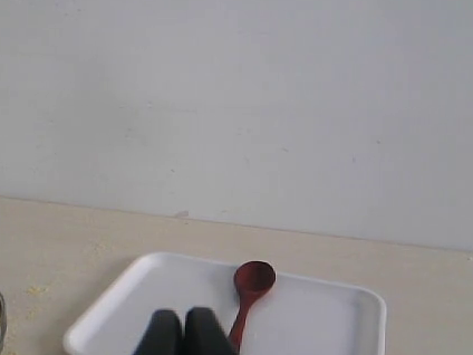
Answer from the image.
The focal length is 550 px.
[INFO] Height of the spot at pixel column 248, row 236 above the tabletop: 0.0 in
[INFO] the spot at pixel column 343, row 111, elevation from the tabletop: 6.4 in
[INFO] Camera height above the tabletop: 12.0 in
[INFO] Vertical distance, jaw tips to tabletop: 9.1 in
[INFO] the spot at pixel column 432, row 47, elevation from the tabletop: 9.2 in
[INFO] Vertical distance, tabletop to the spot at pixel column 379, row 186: 2.9 in
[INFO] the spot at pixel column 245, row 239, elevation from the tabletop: 0.0 in
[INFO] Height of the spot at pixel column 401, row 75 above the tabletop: 8.1 in
